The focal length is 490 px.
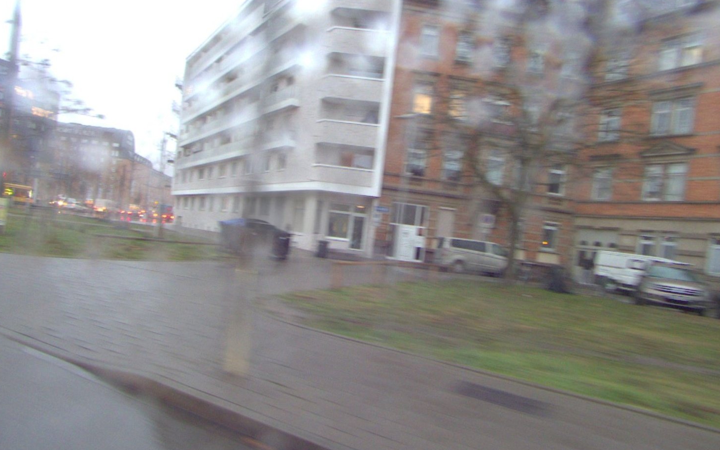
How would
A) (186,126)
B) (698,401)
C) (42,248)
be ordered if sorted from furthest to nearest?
(186,126) → (42,248) → (698,401)

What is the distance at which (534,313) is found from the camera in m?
11.8

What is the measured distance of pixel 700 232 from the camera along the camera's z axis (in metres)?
27.2

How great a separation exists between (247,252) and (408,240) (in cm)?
1425

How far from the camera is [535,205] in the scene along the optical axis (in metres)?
32.7

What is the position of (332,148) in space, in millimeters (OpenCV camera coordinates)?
(-1869, -4857, 32264)

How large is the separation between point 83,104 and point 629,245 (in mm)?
29364

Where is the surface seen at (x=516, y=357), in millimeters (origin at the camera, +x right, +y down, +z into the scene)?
(2170, 1783, 6838)

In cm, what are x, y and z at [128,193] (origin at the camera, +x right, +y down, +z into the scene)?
(-1470, -191, 3021)

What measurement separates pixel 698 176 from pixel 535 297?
17.5 meters

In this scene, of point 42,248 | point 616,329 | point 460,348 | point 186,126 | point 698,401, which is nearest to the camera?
point 698,401

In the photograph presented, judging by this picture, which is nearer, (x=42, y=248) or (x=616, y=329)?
(x=616, y=329)

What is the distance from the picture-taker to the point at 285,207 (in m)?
36.3

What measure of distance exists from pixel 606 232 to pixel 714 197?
5936 millimetres

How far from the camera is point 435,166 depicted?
31.7 metres

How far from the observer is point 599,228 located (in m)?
31.6

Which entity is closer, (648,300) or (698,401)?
(698,401)

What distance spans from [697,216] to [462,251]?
1258cm

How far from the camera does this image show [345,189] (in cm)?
3085

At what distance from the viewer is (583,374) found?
6239mm

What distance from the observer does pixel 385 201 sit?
3118cm

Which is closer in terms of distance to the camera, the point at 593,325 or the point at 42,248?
the point at 593,325

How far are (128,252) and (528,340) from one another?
42.3ft
